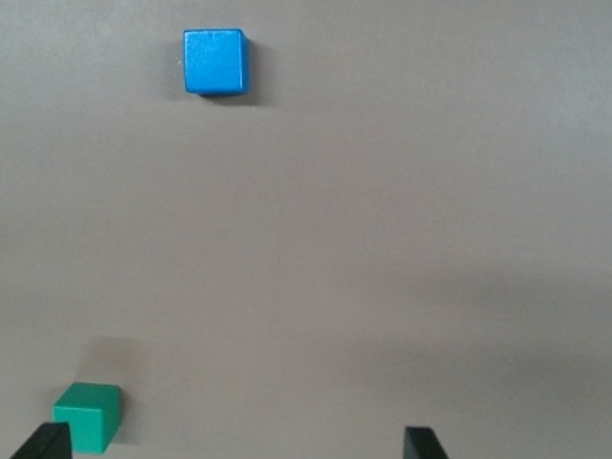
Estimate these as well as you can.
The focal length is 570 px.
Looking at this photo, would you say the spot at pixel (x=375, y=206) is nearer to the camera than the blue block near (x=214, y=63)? No.
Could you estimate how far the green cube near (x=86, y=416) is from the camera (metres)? Approximately 0.530 metres.
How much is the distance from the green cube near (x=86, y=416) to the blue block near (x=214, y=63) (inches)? Approximately 13.8 inches.
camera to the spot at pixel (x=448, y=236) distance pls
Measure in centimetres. Approximately 54.3 centimetres.
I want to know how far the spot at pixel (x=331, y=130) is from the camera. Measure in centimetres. Approximately 52.3 centimetres.
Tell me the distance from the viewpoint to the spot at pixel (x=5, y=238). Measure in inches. Approximately 21.3 inches.
